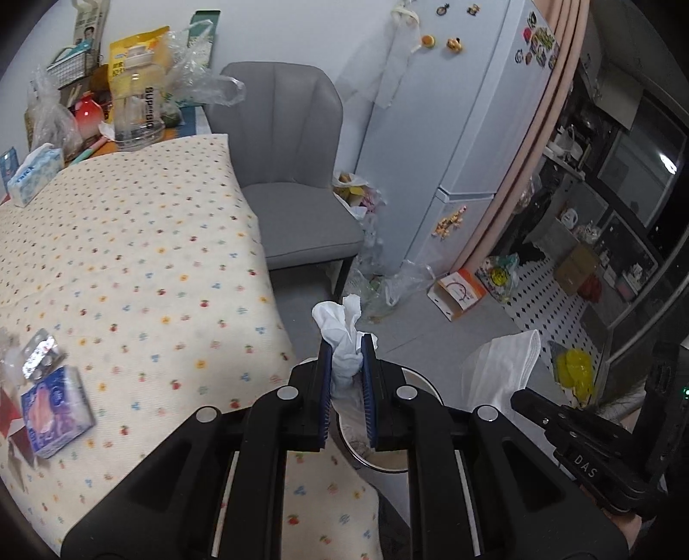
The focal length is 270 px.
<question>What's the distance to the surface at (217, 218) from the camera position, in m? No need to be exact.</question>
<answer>It's about 0.27 meters away.</answer>
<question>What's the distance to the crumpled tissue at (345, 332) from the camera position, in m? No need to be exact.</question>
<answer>It's about 0.12 meters away.</answer>
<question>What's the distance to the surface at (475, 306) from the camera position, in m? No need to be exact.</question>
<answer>It's about 1.37 meters away.</answer>
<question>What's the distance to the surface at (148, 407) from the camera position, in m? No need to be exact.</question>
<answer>It's about 0.13 meters away.</answer>
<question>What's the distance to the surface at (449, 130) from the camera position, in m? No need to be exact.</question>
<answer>It's about 0.77 meters away.</answer>
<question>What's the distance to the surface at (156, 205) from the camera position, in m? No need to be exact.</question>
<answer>It's about 0.27 meters away.</answer>
